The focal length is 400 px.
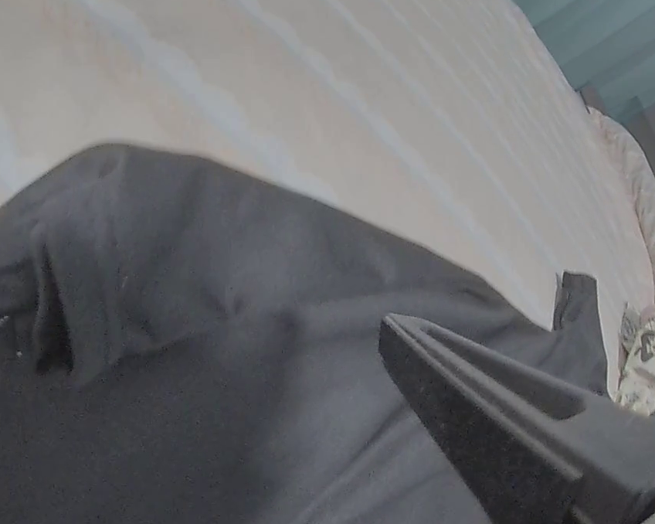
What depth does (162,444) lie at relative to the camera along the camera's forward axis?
0.109 metres

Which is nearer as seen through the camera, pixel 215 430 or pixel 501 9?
pixel 215 430

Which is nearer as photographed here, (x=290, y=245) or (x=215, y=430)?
(x=215, y=430)

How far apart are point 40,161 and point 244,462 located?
0.112 m

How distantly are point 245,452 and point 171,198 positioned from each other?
83mm

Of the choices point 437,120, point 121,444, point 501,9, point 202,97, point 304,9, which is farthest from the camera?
point 501,9

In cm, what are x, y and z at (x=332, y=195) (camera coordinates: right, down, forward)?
(0.3, -3.0, 18.8)

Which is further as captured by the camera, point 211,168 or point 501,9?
point 501,9

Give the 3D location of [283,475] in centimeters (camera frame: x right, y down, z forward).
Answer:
(-1.1, 7.1, 13.4)

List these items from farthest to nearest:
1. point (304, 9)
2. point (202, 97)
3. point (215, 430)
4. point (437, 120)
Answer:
point (437, 120) → point (304, 9) → point (202, 97) → point (215, 430)

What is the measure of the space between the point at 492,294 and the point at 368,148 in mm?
117

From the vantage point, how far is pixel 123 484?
0.098m

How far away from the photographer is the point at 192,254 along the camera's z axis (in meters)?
0.121

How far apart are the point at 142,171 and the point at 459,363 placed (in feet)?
0.317

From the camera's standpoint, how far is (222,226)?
13.0cm

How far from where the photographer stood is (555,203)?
0.480 meters

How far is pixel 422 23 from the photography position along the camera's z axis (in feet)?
1.157

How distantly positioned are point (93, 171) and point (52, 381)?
2.42 inches

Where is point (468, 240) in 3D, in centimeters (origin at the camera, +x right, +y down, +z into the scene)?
(9.4, -1.1, 27.7)

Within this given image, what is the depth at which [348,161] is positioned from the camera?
204 millimetres

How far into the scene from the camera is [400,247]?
0.194 meters

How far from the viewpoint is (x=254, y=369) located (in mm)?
135

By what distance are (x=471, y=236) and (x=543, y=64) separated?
31.10 inches
